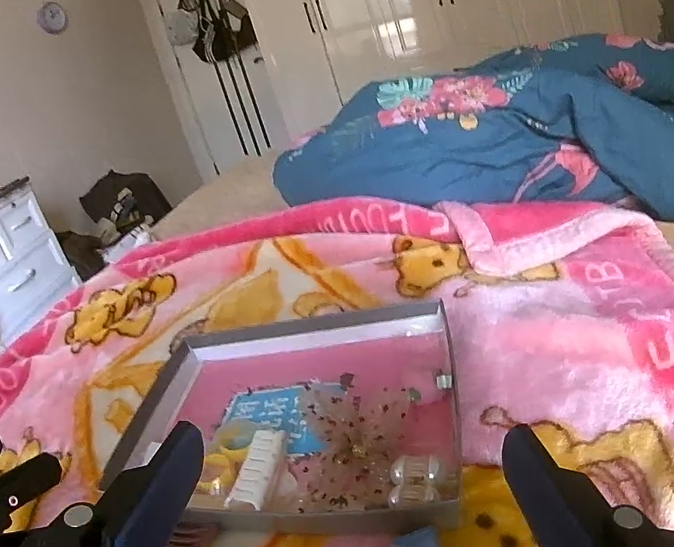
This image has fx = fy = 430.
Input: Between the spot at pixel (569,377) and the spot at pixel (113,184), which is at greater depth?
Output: spot at pixel (113,184)
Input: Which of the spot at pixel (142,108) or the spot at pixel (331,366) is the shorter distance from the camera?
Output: spot at pixel (331,366)
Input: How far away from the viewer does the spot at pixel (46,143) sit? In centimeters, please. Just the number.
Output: 185.6
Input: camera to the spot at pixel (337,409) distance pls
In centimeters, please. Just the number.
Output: 29.6
